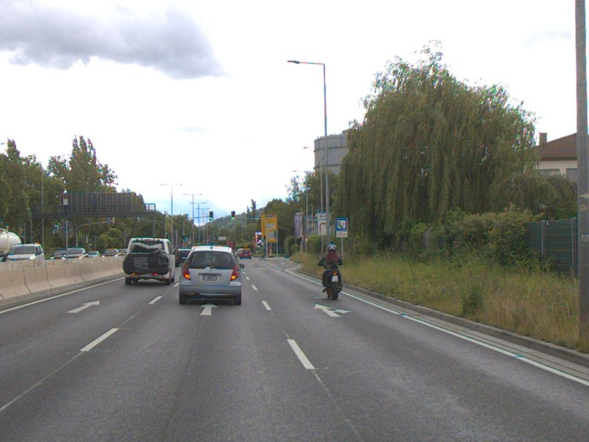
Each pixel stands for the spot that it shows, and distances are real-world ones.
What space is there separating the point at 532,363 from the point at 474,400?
3590 mm

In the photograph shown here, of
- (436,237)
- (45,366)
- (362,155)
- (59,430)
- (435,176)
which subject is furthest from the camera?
(362,155)

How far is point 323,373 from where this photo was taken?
1184 cm

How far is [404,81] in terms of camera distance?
53338 mm

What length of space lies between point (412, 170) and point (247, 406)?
43101 mm

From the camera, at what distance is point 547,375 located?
11.8 meters

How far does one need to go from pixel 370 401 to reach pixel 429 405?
1.99 feet

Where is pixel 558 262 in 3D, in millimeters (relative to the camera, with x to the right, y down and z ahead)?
(7594, 1157, 26872)

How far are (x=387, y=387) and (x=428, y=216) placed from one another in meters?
42.3

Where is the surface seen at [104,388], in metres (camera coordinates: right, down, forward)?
(-2.11, 1.76, 10.21)

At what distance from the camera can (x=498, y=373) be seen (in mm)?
11980

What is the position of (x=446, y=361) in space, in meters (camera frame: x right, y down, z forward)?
(2.15, 1.90, 13.13)

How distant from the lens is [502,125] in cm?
5475

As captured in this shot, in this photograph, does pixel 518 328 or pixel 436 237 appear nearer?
pixel 518 328

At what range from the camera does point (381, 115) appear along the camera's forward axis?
178 ft

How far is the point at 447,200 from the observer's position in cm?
5119

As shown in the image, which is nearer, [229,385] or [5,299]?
[229,385]

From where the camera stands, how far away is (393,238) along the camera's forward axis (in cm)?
5468

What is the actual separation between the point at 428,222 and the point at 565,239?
1031 inches

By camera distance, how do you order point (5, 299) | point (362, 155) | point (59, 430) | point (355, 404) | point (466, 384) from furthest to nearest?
1. point (362, 155)
2. point (5, 299)
3. point (466, 384)
4. point (355, 404)
5. point (59, 430)

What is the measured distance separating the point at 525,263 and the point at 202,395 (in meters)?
20.6

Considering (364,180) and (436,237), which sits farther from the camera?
(364,180)

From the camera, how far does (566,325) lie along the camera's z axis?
16.0 m
